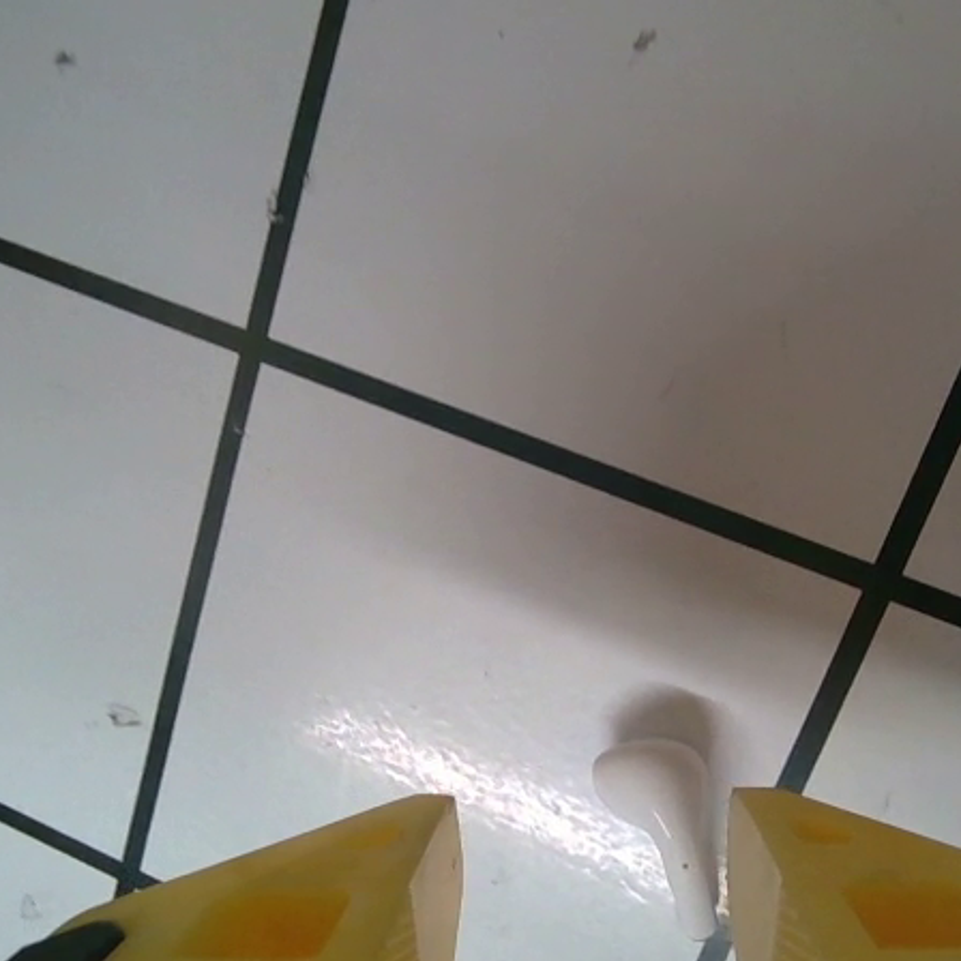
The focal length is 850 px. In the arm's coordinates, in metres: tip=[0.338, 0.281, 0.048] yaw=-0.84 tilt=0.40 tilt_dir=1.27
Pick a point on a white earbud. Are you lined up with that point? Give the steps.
White earbud: pixel (648, 781)
Where the gripper would land: (640, 722)
Error right in the picture ≈ 0.001 m
Error up in the picture ≈ -0.009 m
Picture right, in the arm's axes = (cos(yaw), sin(yaw)) = (cos(-0.84), sin(-0.84)) = (0.667, -0.745)
Picture up, in the arm's axes = (-sin(yaw), cos(yaw)) = (0.745, 0.667)
Move = error right × picture right + error up × picture up = 0.001 × (0.667, -0.745) + (-0.009) × (0.745, 0.667) = (-0.006, -0.007) m
Target = tip + move = (0.338, 0.281) + (-0.006, -0.007) = (0.332, 0.274) m
Distance to move = √((-0.006)² + (-0.007)²) = 0.009 m
Lined up (within 0.02 m)? 0.009 < 0.02, so yes
